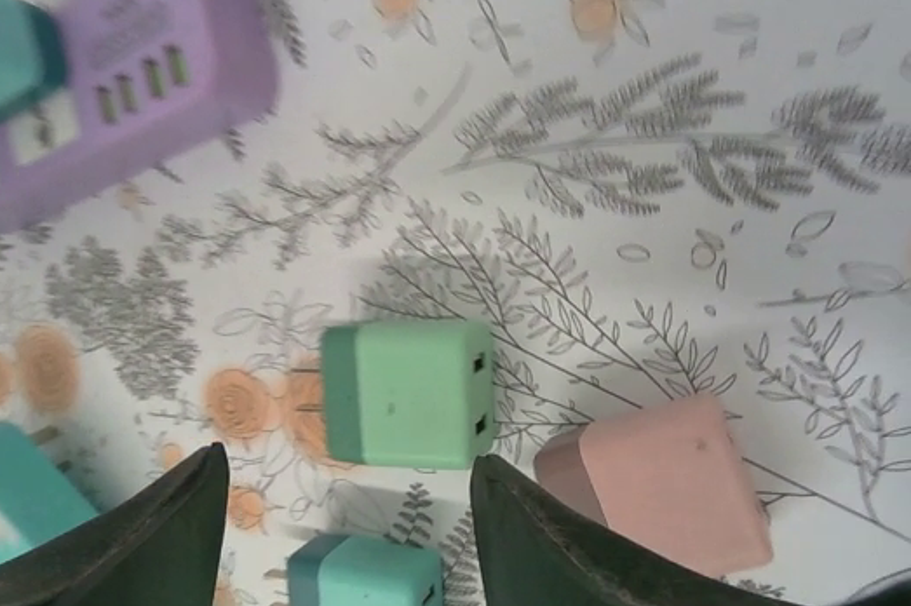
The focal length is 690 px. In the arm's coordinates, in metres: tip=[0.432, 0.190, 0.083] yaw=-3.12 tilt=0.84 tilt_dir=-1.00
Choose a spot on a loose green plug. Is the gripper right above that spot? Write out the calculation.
Loose green plug: at (406, 394)
Going straight down, the gripper lands at: (433, 424)
Gap right in the picture ≈ -0.008 m
Gap up in the picture ≈ 0.007 m
Picture right, in the arm's axes = (cos(yaw), sin(yaw)) = (cos(-3.12), sin(-3.12)) = (-1.000, -0.022)
Picture up, in the arm's axes = (-sin(yaw), cos(yaw)) = (0.022, -1.000)
Move = gap right × picture right + gap up × picture up = -0.008 × (-1.000, -0.022) + 0.007 × (0.022, -1.000) = (0.008, -0.007) m
Target = tip + move = (0.432, 0.190) + (0.008, -0.007) = (0.440, 0.183) m
Distance to move = √(0.008² + (-0.007)²) = 0.011 m
Lined up (within 0.02 m)? 0.011 < 0.02, so yes
